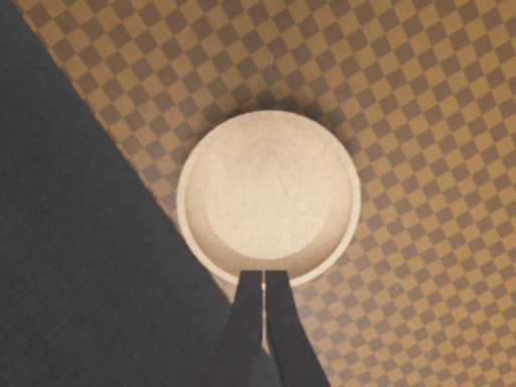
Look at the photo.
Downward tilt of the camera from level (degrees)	79°
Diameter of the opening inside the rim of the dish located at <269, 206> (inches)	4 in
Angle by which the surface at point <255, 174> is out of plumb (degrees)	90°
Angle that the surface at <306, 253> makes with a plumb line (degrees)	45°
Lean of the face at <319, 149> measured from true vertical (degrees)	41°
